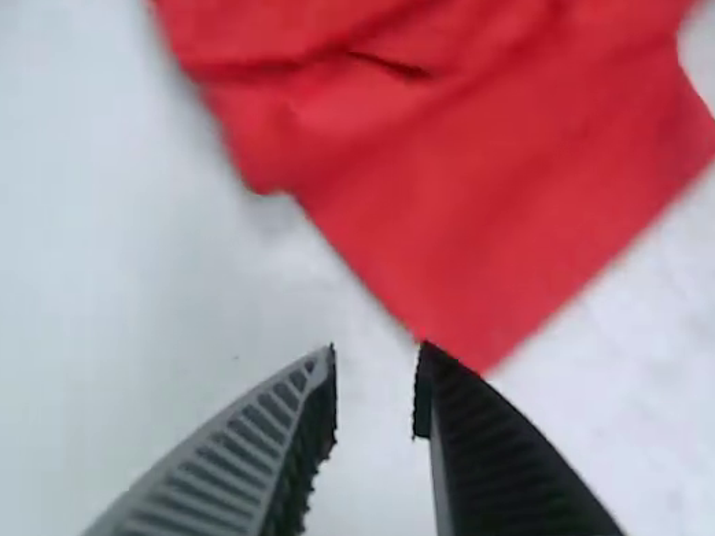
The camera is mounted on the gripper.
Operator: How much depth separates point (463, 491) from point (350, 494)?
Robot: approximately 14.0 centimetres
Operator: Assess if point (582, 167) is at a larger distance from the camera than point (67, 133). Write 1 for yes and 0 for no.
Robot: 0
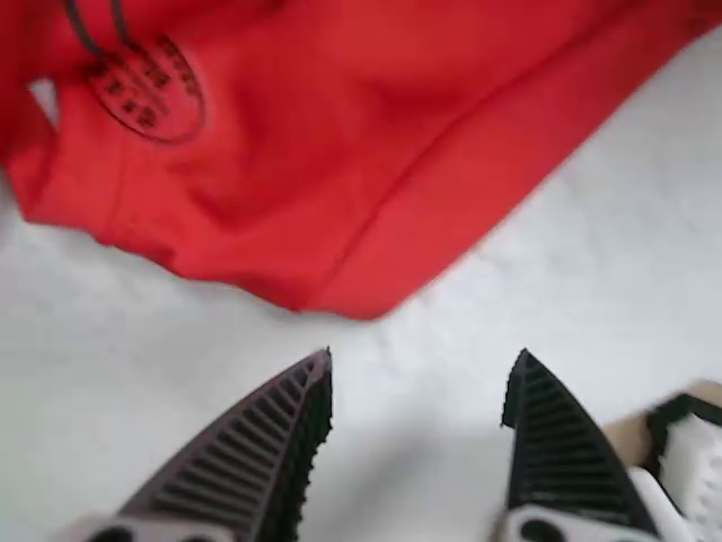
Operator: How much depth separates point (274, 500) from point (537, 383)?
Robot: approximately 2.1 centimetres
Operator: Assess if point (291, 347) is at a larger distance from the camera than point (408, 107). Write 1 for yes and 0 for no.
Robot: 1
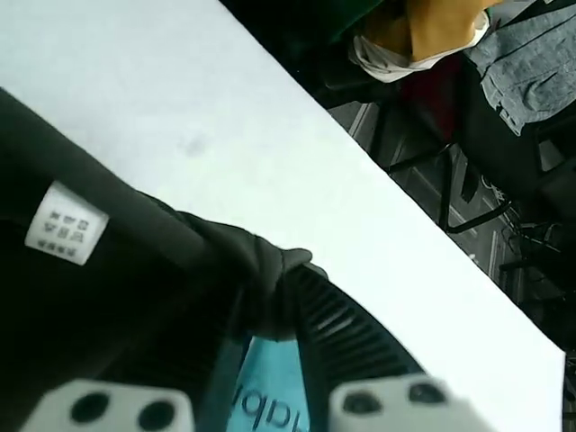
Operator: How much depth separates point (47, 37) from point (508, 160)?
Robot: approximately 110.0 centimetres
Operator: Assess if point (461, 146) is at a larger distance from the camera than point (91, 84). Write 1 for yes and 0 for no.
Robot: 1
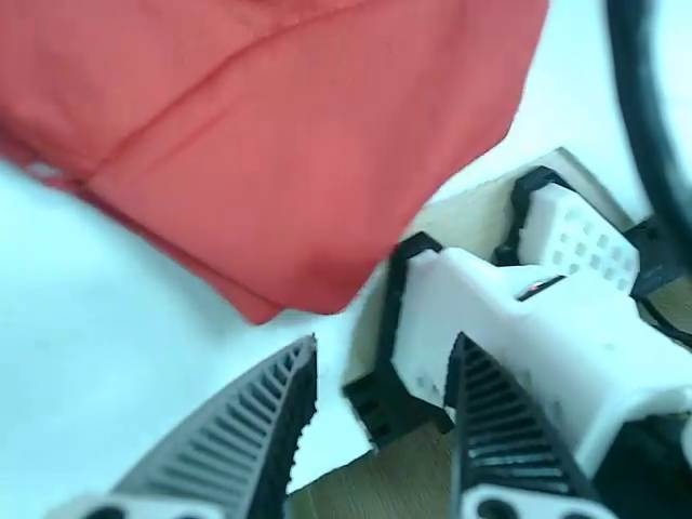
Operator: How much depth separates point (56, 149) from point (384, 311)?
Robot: approximately 6.1 centimetres
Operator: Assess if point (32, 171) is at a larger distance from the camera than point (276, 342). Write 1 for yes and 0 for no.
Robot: 0
